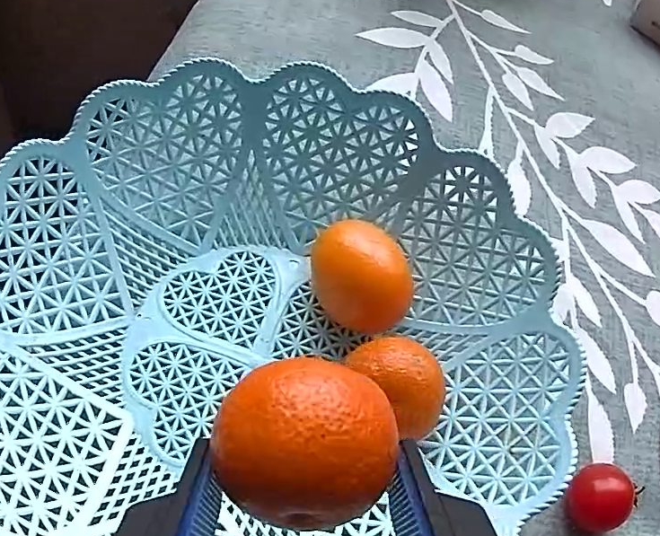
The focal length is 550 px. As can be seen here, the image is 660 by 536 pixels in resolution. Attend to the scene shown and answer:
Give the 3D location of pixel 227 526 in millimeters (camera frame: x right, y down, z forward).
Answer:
(-35, 89, 174)

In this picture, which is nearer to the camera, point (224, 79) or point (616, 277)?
point (224, 79)

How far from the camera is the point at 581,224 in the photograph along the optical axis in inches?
10.43

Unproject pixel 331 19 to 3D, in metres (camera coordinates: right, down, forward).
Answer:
(0.002, -0.145, 0.299)

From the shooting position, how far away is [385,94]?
8.47 inches

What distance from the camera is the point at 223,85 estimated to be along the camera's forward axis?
209 mm

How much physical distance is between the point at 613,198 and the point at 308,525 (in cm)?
25.1

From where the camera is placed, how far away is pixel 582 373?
0.178 metres

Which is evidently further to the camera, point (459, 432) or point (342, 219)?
point (342, 219)

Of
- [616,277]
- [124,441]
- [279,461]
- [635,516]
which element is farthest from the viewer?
[616,277]

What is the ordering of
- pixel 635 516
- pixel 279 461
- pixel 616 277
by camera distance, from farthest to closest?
pixel 616 277 → pixel 635 516 → pixel 279 461

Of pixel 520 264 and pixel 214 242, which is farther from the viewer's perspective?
pixel 214 242

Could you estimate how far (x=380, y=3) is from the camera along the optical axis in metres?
0.314

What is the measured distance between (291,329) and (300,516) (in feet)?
0.384

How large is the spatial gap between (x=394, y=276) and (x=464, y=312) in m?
0.038

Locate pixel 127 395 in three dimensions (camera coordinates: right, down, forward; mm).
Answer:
(-75, 46, 190)

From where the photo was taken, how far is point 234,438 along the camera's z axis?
0.101m

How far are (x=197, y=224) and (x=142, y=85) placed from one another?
0.062 m

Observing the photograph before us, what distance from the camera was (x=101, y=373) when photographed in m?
0.188

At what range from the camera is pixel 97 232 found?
0.198 m

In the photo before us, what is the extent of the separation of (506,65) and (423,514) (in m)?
0.286

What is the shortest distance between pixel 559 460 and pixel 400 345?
0.226ft

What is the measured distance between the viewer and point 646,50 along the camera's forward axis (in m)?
0.343
